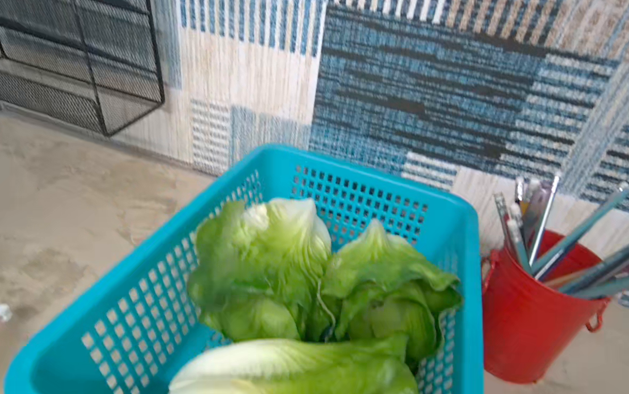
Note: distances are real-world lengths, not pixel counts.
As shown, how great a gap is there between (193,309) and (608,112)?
0.477 meters

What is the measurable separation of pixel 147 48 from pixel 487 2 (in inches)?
17.96

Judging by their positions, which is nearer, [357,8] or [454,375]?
[454,375]

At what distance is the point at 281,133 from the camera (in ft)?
1.810

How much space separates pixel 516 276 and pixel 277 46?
0.387 meters

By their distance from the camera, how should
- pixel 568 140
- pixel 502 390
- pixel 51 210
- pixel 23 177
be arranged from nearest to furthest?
pixel 502 390
pixel 568 140
pixel 51 210
pixel 23 177

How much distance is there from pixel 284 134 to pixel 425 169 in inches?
8.28

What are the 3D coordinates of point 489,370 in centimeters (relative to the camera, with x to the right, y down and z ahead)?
(17.8, 16.6, 35.2)

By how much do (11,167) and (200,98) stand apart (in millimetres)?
294

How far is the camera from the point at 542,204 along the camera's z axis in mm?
278

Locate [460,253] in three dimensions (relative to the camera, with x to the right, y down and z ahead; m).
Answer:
(0.140, 0.052, 0.343)

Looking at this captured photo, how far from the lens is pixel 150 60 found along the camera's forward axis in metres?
0.559

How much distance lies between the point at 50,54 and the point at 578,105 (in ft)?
2.505

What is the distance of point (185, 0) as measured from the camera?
20.31 inches

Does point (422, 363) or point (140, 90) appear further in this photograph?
point (140, 90)

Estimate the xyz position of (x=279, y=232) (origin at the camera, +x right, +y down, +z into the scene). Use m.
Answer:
(-0.034, 0.034, 0.347)

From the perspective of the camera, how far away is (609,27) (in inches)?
14.76

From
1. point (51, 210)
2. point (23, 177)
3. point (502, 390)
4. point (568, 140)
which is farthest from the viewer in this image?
point (23, 177)

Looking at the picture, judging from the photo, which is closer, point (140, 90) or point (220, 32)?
point (220, 32)

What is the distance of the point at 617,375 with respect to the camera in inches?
14.62

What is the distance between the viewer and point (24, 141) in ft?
1.964

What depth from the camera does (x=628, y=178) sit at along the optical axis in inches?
16.57

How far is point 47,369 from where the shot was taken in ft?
0.660
